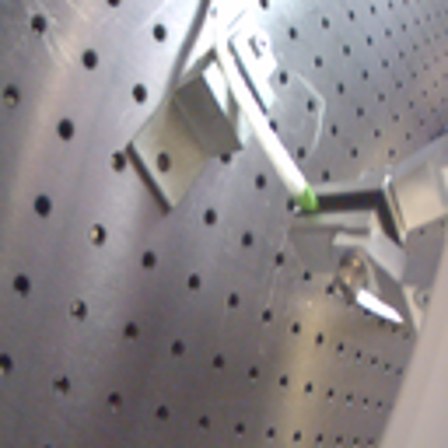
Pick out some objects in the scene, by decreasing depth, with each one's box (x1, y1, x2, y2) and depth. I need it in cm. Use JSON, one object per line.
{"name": "metal angle bracket", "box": [133, 14, 276, 210], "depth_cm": 16.0}
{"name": "white rod with green tip", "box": [217, 18, 318, 210], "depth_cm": 12.7}

